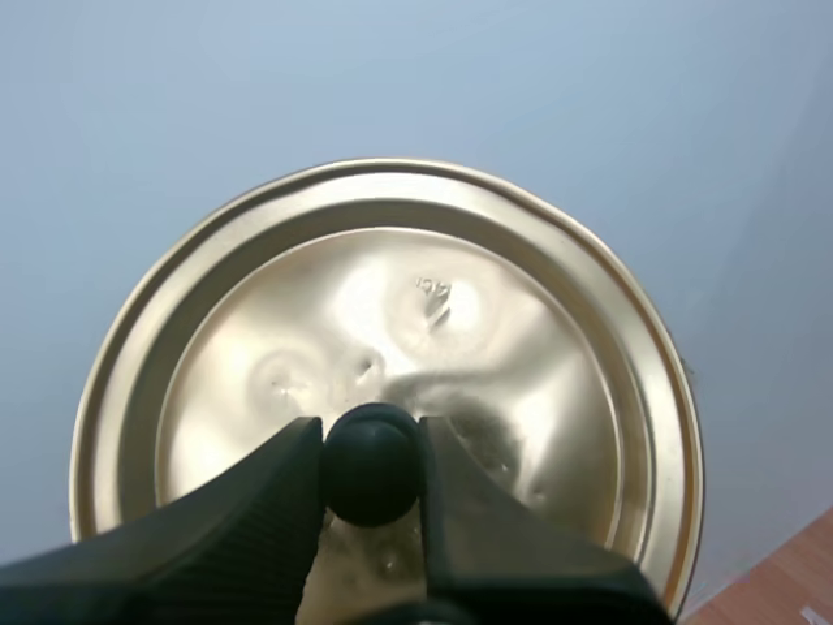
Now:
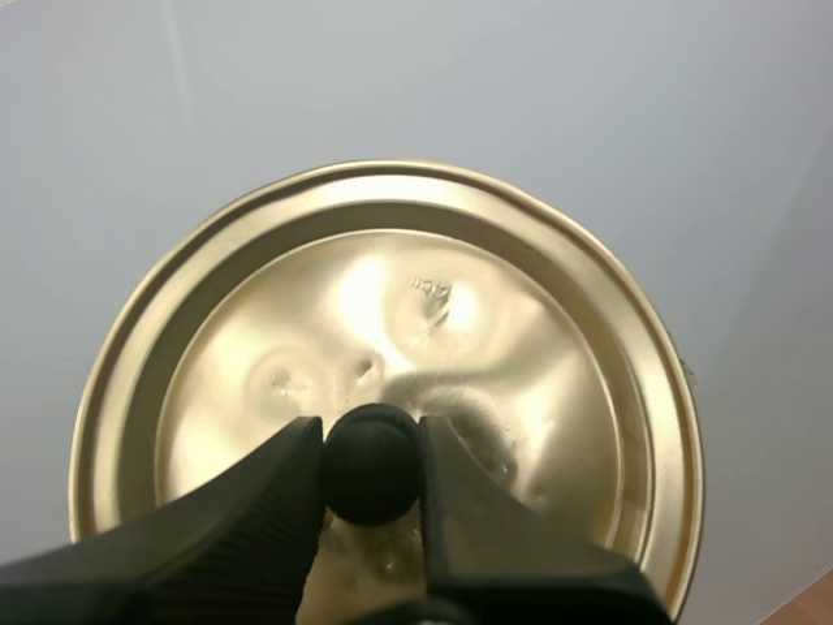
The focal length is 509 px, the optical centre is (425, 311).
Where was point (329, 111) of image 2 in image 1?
[306, 67]
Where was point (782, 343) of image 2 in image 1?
[774, 312]
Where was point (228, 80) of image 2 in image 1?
[196, 32]
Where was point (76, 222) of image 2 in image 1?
[35, 186]
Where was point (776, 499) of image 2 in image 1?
[763, 469]
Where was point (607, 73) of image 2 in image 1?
[599, 28]
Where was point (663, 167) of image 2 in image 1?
[656, 129]
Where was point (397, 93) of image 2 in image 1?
[378, 48]
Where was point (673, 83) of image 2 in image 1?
[668, 40]
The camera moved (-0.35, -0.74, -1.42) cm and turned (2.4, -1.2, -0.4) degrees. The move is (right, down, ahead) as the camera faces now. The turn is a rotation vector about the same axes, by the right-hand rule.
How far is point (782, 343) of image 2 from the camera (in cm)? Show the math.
In image 1: (774, 312)
Lens distortion: small
With the camera's turn undone = (774, 312) rotated by (-2.4, 1.2, 0.4) degrees = (790, 336)
Disparity in x = 790 - 782 = 8 px, too small to triangulate
Depth ≈ 47.4 cm
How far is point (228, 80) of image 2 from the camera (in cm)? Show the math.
In image 1: (196, 32)
Lens distortion: small
With the camera's turn undone = (196, 32) rotated by (-2.4, 1.2, 0.4) degrees = (215, 60)
Disparity in y = 60 - 80 = -20 px
Pixels from centre = 60 - 311 = -251 px
Depth = (focal length × move down - pixels from centre × move ahead) / disparity = (509 × (-0.74) - (-251) × (-1.42)) / (-20) = (-376.66 - 356.42) / (-20) = -733.08 / (-20) = 36.7 cm
